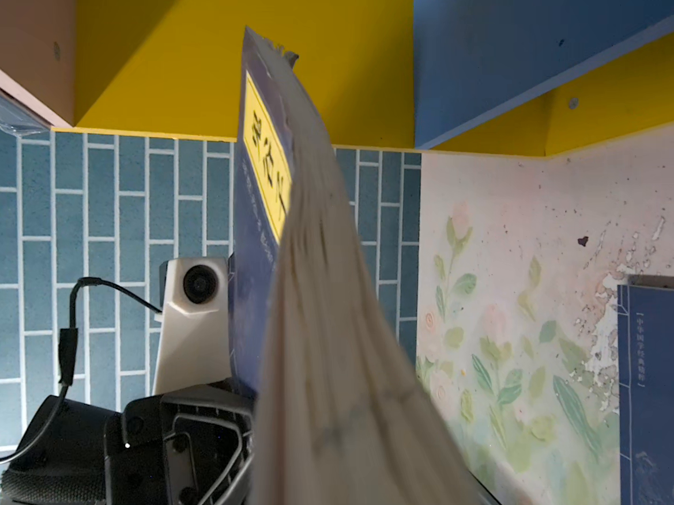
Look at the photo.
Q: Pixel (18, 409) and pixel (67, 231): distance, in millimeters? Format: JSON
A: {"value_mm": 244}
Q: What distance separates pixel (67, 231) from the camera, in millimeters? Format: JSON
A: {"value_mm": 538}
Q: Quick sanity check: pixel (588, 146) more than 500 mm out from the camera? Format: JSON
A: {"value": false}
